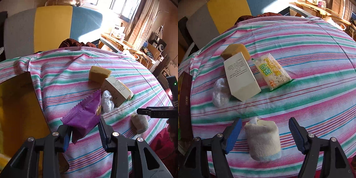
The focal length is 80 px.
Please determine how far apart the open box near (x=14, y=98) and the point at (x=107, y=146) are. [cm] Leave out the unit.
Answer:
28.5
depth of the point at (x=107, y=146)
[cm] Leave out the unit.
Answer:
5.9
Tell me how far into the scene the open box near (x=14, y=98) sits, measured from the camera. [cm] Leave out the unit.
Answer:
18.8
